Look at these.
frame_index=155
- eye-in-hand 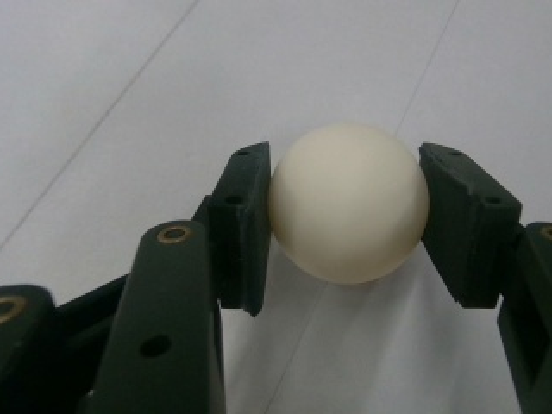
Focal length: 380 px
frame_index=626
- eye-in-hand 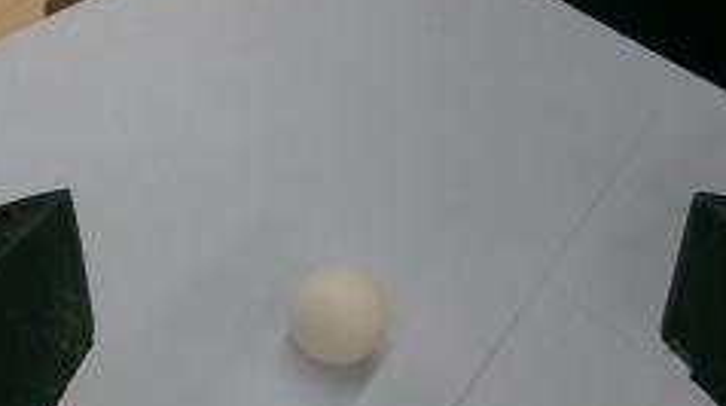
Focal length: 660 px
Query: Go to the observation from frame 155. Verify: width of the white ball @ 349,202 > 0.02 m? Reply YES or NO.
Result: YES
